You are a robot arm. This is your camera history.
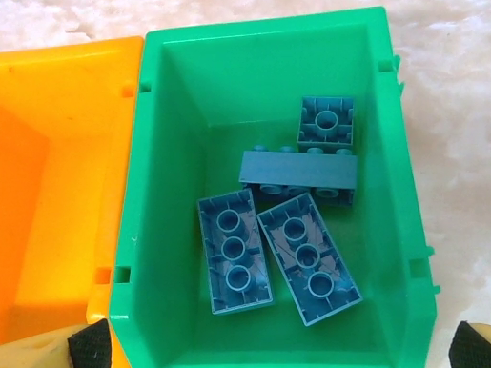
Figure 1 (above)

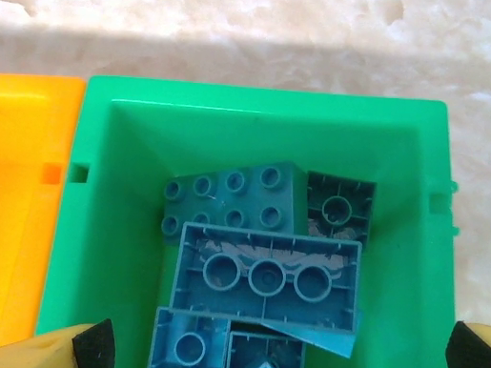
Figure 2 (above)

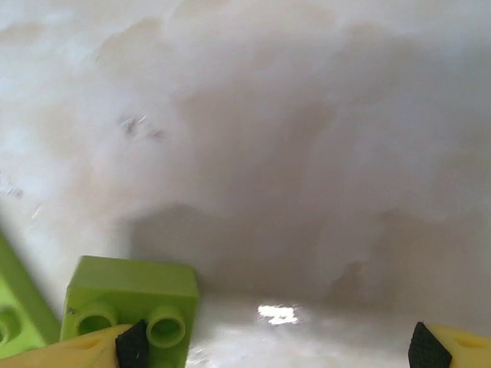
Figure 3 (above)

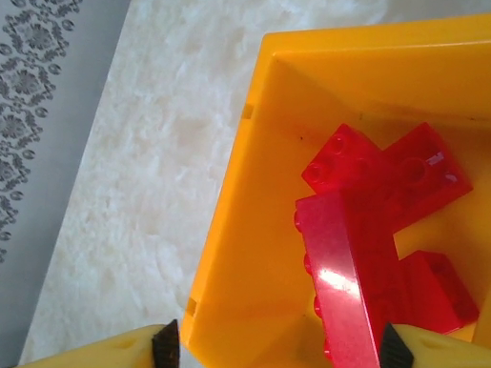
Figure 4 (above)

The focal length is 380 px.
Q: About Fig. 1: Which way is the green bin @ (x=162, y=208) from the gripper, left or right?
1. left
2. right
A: 1. left
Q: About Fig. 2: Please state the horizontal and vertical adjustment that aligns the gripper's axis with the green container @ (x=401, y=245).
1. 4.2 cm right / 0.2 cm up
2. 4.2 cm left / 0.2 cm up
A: 1. 4.2 cm right / 0.2 cm up
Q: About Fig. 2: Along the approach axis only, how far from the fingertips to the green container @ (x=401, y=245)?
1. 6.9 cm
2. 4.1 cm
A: 2. 4.1 cm
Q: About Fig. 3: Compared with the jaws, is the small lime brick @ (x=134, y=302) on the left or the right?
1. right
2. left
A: 2. left
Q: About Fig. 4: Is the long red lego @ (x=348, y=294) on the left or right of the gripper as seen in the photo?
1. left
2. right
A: 2. right
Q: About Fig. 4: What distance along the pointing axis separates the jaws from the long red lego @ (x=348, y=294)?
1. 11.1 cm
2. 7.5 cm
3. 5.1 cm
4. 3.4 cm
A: 4. 3.4 cm
